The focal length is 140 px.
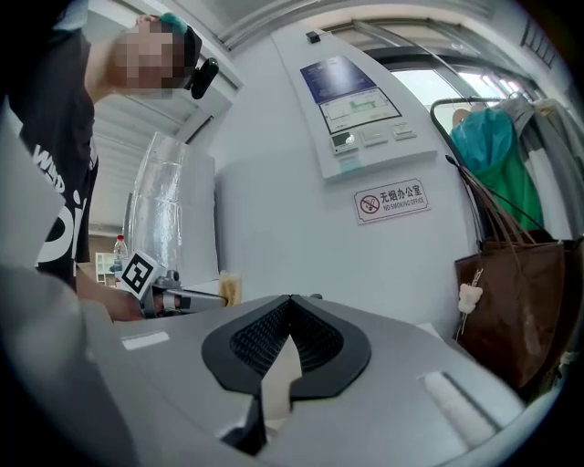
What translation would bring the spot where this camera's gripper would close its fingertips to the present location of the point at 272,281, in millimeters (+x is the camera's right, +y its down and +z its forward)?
(-79, 155, 442)

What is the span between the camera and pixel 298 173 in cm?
54.5

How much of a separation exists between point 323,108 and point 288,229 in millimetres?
559

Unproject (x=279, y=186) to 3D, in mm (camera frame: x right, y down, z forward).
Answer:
(-58, -194, 578)

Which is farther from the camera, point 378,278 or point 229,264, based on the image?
point 229,264

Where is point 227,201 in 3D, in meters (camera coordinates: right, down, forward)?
(-0.362, -0.167, 0.711)

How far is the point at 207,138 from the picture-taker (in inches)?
37.52

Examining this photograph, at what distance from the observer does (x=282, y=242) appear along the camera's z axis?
548 mm

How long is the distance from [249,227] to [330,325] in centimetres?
60.7

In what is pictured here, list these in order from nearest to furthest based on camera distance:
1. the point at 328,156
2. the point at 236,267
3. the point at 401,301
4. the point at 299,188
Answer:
the point at 401,301
the point at 328,156
the point at 299,188
the point at 236,267

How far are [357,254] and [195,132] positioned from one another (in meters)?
1.806

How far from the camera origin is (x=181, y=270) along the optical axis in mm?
434

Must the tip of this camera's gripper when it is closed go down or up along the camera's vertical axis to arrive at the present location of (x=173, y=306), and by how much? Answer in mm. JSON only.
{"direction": "down", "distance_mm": 68}

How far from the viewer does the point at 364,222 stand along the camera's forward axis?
42.8 centimetres

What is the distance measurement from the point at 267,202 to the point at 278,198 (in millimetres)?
56

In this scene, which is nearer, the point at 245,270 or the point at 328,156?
the point at 328,156

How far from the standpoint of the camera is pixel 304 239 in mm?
511

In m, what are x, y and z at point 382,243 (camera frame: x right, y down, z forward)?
(0.288, 0.041, 0.397)

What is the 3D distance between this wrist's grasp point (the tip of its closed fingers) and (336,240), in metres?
0.390

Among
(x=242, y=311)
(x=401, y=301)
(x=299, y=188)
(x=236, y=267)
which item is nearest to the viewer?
(x=242, y=311)

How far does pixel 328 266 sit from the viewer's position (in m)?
0.464

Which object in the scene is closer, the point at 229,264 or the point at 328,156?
the point at 328,156

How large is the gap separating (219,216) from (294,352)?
28.77 inches

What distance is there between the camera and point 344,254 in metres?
0.446

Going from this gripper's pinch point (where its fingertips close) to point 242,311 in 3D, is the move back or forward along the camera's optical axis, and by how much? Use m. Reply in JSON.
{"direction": "back", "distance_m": 0.028}

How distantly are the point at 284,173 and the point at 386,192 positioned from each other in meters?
0.410

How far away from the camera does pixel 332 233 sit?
1.545ft
